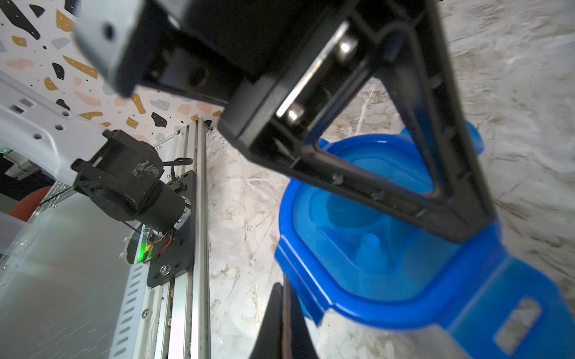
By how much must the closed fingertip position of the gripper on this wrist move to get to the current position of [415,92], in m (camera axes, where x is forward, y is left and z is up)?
(-0.036, -0.038, 0.074)

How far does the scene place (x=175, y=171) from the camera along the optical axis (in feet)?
1.423

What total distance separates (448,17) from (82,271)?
2.803ft

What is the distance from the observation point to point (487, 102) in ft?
0.886

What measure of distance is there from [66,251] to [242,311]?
1.469 feet

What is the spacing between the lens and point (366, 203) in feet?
0.232

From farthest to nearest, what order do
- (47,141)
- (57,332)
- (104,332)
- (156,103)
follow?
(156,103) → (57,332) → (104,332) → (47,141)

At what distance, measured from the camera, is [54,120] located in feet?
0.672

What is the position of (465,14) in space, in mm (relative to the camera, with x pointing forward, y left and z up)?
(407, -368, 309)

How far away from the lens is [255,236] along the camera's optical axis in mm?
277

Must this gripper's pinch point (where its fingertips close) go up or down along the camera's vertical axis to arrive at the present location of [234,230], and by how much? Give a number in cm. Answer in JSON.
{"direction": "down", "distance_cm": 2.1}

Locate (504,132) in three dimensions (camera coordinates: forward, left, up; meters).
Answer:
(0.238, -0.262, 0.050)

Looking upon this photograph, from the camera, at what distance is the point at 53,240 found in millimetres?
465

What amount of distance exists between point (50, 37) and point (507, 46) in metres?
0.819

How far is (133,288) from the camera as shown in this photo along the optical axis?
298mm

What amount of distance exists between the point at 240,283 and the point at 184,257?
0.099 meters

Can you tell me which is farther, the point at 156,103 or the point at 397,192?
the point at 156,103

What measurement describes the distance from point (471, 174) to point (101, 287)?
1.522 feet

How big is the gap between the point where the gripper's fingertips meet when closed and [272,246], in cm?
16.8

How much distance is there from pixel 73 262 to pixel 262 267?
1.337 feet

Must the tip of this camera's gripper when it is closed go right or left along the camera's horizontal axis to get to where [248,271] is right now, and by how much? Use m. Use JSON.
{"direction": "left", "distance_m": 0.044}

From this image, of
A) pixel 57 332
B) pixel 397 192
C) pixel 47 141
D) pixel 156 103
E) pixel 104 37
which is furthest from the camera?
pixel 156 103

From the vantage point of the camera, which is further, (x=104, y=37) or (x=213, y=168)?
(x=213, y=168)

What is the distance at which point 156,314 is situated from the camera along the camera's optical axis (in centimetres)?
25.8

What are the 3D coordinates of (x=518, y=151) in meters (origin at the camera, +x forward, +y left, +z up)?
(0.220, -0.257, 0.027)

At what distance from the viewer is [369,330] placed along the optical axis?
0.178 metres

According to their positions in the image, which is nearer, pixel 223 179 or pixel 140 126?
pixel 223 179
